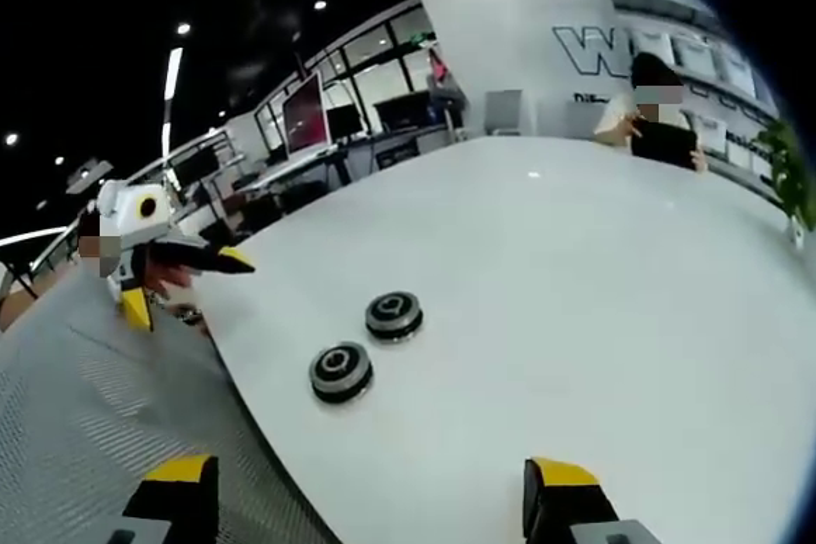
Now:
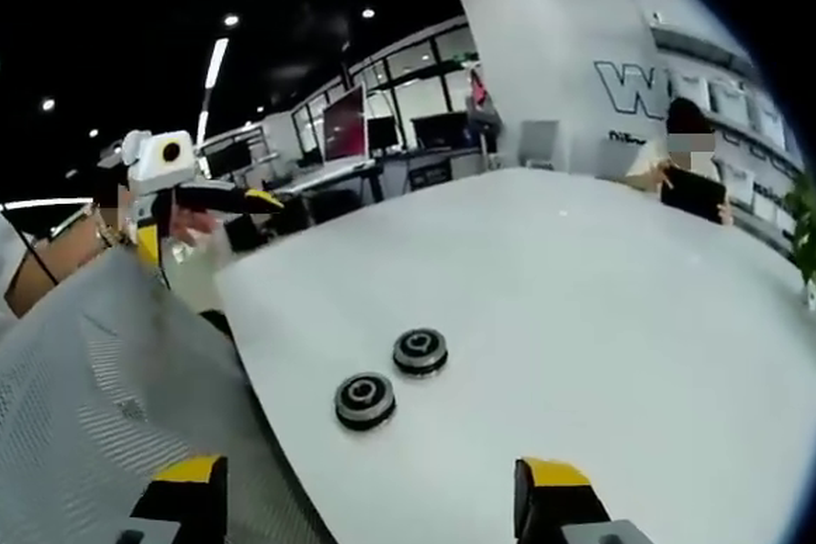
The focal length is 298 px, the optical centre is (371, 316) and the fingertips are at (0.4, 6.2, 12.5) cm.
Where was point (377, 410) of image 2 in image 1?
[352, 379]
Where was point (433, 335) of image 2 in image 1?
[405, 297]
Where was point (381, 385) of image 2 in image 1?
[354, 353]
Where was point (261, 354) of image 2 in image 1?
[238, 344]
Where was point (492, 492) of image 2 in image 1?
[481, 466]
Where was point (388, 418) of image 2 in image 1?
[365, 387]
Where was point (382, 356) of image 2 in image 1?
[355, 326]
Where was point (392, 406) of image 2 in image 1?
[368, 374]
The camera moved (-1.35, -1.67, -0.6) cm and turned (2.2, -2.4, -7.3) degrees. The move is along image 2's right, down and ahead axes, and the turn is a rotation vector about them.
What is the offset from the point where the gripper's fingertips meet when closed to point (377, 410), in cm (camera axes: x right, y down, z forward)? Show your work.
Match in image 1: (352, 379)
Lens distortion: too large to triangulate
Estimated depth ≈ 19.0 cm
Right of the camera ≈ 0.4 cm
Down from the camera ≈ 6.2 cm
Offset = (right, down, depth) - fingertips = (0.4, 6.2, 19.0) - (0.4, 6.2, 12.5) = (0.0, 0.0, 6.5) cm
Between the fingers? no
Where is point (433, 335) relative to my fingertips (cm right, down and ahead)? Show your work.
Match in image 1: (405, 297)
Lens distortion: small
Without the rotation = (405, 297) rotated by (-2.2, 2.4, 7.3) degrees = (419, 314)
Disparity in y = 314 - 335 = -21 px
Pixels from centre = 314 - 316 = -2 px
Depth = (focal length × move down - pixels from centre × move ahead) / disparity = (298 × (-1.67) - (-2) × (-0.6)) / (-21) = (-497.66 - 1.2) / (-21) = -498.86 / (-21) = 23.8 cm
Right of the camera = (x - centre x) × depth / focal length = (433 - 371) × 23.8 / 298 = 5.0 cm
Down from the camera = (y - centre y) × depth / focal length = (335 - 316) × 23.8 / 298 = 1.5 cm
Offset = (right, down, depth) - fingertips = (5.0, 1.5, 23.8) - (0.4, 6.2, 12.5) = (4.6, -4.7, 11.3) cm
Between the fingers? no
